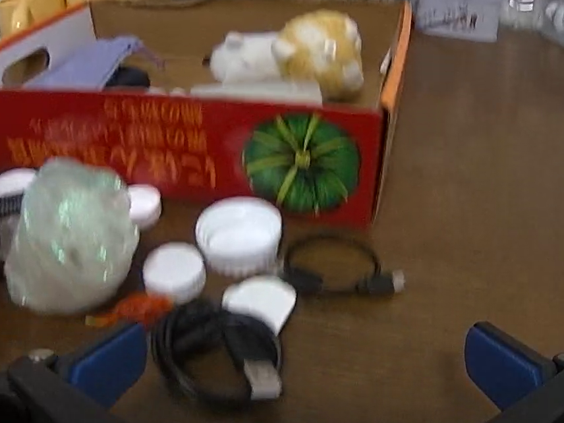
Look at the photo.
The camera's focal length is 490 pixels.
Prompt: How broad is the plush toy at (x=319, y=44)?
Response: around 56 millimeters

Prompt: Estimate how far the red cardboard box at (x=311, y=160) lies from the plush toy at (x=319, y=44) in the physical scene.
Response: around 105 millimeters

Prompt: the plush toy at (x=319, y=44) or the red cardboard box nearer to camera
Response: the red cardboard box

